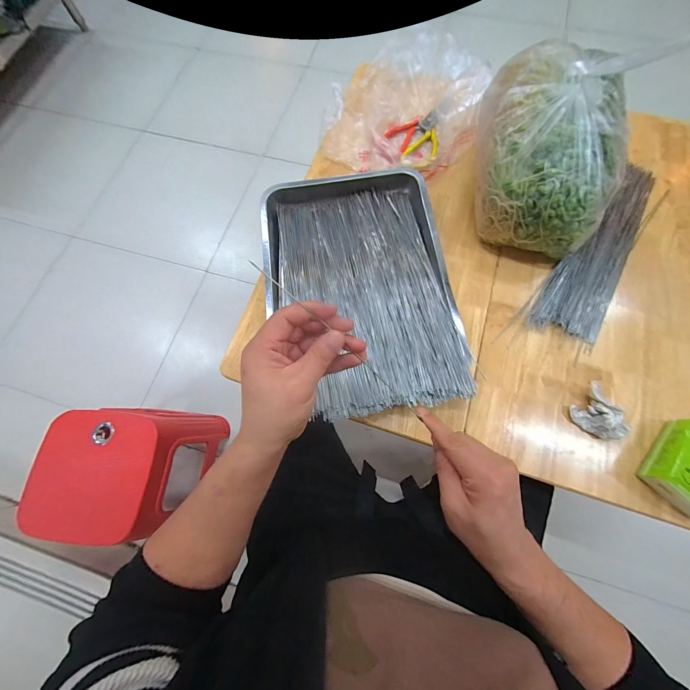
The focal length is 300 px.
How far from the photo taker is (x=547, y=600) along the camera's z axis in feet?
0.864

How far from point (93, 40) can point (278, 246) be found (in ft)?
6.252

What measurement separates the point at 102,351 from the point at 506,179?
1.272 m

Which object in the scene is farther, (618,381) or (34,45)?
(34,45)

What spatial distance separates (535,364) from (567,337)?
6.8 cm

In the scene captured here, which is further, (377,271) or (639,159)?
(639,159)

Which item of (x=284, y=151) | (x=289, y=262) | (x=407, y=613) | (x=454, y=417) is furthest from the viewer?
(x=284, y=151)

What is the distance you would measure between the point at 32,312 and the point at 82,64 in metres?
1.201

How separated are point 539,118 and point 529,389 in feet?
1.267

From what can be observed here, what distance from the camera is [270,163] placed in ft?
4.090

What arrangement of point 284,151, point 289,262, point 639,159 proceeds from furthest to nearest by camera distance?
point 284,151, point 639,159, point 289,262

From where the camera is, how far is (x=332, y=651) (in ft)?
0.691

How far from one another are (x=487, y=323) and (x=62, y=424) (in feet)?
2.887

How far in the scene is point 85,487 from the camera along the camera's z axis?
66.3 cm

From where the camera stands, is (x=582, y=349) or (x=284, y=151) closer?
(x=582, y=349)

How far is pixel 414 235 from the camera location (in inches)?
20.13

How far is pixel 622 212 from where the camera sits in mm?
540

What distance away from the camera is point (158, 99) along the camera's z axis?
1.416m

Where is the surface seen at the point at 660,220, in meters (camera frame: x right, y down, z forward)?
(0.563, -0.222, 0.543)

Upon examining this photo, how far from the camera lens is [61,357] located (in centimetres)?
107.9

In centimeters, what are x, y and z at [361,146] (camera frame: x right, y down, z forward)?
(3.4, -39.9, 61.1)

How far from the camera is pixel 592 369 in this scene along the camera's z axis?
45.3 centimetres

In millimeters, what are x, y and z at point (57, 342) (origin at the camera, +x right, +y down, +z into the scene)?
(-1028, -7, 1087)
